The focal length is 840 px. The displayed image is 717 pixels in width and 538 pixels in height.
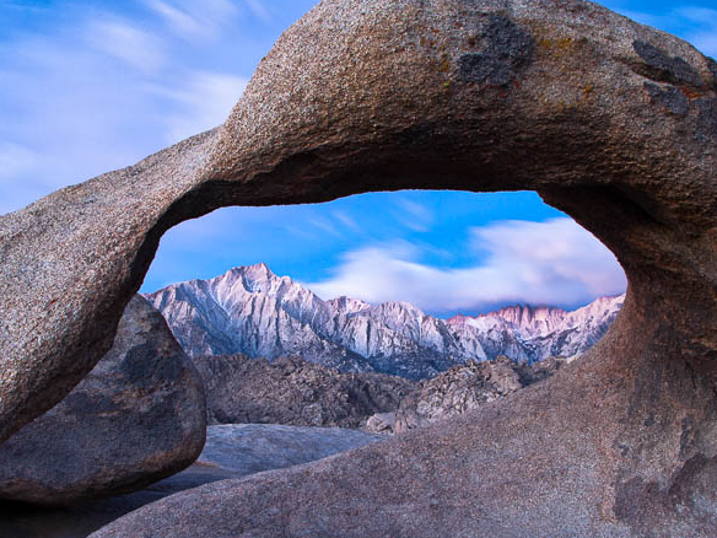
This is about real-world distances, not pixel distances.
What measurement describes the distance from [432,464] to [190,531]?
1.19 m

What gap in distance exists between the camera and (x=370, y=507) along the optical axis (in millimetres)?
3828

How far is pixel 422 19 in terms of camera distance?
2.51 metres

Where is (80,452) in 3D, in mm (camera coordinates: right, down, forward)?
(-1831, 1210, 5530)

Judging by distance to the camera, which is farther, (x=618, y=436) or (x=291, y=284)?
(x=291, y=284)

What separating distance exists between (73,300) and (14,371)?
0.87 ft

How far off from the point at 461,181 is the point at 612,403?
159cm

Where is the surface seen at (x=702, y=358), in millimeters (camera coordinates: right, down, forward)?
(1512, 391, 3660)

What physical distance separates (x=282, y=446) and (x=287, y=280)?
14.3 metres

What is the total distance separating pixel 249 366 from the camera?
44.2ft

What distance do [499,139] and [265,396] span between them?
33.5 ft

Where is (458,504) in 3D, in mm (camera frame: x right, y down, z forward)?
(459, 1077, 3798)

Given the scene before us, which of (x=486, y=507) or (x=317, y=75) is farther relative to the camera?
(x=486, y=507)

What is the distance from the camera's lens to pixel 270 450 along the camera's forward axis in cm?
860

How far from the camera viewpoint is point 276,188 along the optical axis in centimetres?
286

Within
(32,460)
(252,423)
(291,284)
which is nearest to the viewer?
(32,460)

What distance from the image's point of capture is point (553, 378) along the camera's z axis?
4.42 metres

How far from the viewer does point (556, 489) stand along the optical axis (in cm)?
379

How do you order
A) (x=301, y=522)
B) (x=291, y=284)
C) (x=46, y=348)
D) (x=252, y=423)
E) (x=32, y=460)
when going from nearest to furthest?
(x=46, y=348) → (x=301, y=522) → (x=32, y=460) → (x=252, y=423) → (x=291, y=284)

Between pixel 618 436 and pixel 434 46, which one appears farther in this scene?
pixel 618 436

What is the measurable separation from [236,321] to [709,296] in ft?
62.7

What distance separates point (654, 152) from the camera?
108 inches

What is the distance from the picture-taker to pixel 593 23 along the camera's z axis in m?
2.77
